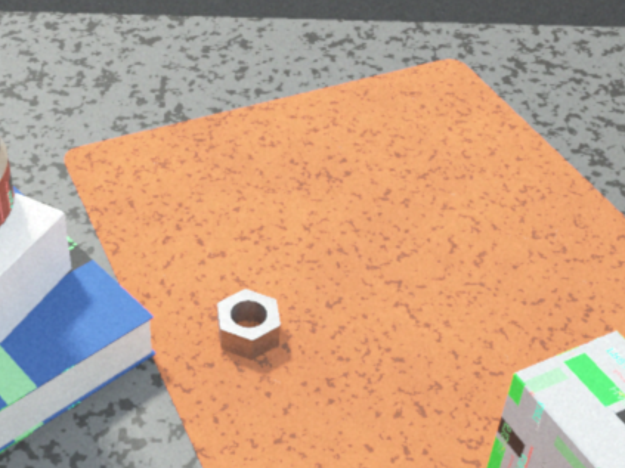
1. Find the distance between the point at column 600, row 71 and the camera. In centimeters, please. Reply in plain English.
Maybe 78.8 cm.
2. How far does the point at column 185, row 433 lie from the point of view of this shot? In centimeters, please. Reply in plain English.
It's about 52.3 cm away.
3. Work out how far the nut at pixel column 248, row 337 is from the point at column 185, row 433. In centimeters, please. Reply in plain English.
Just about 6.1 cm.
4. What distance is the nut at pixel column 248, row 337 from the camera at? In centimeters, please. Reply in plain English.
54.8 cm.
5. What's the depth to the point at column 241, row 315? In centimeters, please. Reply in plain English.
57.5 cm from the camera.
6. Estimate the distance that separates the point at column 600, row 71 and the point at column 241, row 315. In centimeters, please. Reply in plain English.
37.2 cm or so.
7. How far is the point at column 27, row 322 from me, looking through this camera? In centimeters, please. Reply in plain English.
52.8 cm.
